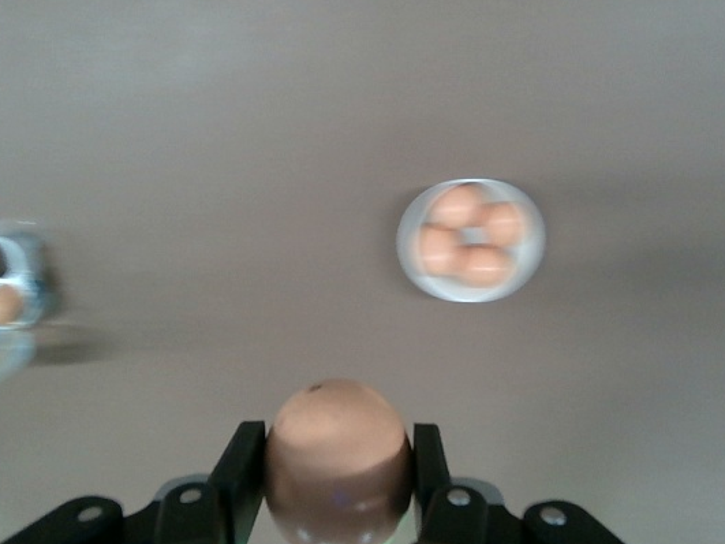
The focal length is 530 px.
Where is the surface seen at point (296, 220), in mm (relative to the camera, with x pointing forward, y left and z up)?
(537, 66, 52)

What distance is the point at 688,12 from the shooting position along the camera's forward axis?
17.75 inches

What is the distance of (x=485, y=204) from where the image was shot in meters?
0.481

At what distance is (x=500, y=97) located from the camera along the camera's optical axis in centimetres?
48.5

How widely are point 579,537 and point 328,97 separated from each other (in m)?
0.455

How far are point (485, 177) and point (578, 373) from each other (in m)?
0.244

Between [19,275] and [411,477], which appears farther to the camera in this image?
[19,275]

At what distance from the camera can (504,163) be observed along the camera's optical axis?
50.4cm

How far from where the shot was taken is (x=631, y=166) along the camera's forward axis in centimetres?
49.8

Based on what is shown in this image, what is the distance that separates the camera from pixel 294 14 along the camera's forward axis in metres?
0.473

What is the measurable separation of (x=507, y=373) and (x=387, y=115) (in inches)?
11.99

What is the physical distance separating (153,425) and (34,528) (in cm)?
56.8

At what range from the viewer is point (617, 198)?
0.509 m

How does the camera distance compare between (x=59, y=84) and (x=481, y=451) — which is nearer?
(x=59, y=84)

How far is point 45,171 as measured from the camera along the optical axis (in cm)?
53.6

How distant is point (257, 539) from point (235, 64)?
0.564 m

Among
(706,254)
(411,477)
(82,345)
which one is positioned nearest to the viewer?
(411,477)

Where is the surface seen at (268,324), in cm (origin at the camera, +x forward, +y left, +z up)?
(57.7, 10.2, -5.7)

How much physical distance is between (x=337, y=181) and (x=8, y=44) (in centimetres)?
33.4

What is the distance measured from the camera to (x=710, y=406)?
1.894 ft

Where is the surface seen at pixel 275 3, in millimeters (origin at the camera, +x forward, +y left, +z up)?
(471, 79, 242)

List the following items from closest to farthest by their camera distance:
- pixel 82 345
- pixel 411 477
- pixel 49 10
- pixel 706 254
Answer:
1. pixel 411 477
2. pixel 49 10
3. pixel 706 254
4. pixel 82 345

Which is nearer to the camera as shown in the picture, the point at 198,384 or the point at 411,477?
the point at 411,477
